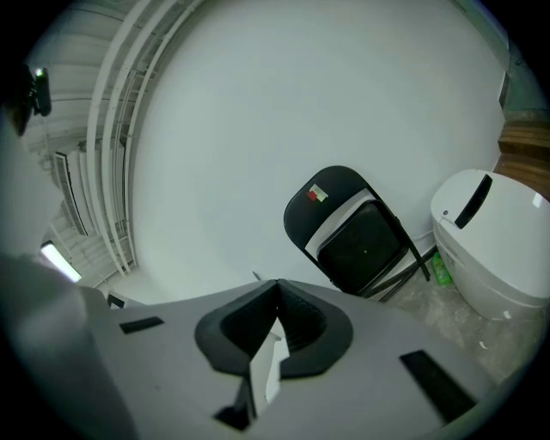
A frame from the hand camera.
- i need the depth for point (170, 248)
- 1.167 metres
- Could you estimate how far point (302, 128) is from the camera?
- 0.558 metres
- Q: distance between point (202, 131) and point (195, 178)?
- 0.321 metres
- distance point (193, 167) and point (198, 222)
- 0.420 metres
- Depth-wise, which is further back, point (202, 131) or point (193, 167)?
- Point (193, 167)
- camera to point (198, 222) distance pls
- 0.937 metres
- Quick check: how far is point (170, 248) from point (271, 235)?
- 1.198 metres
